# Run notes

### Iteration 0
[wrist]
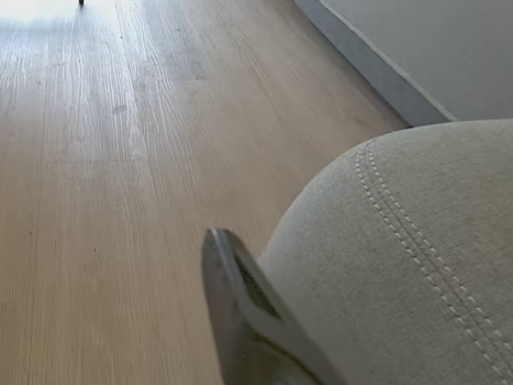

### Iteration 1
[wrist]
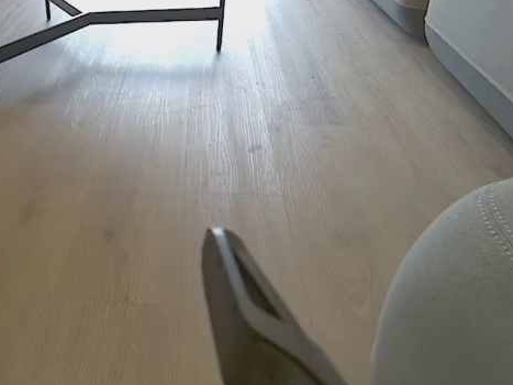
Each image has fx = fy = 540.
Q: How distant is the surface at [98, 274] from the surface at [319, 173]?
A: roughly 0.482 metres
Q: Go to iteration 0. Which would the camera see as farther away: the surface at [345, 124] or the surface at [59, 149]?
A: the surface at [345, 124]
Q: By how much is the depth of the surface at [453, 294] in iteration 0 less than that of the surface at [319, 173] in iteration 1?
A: 0.838 metres
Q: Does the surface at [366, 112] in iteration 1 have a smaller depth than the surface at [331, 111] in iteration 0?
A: nope
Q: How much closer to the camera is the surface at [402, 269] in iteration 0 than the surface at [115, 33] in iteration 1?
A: 1.428 metres
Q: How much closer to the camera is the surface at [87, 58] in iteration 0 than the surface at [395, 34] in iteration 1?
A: 0.641 metres
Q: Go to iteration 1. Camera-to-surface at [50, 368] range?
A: roughly 0.674 metres
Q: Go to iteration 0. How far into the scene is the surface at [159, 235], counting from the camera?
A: roughly 0.744 metres
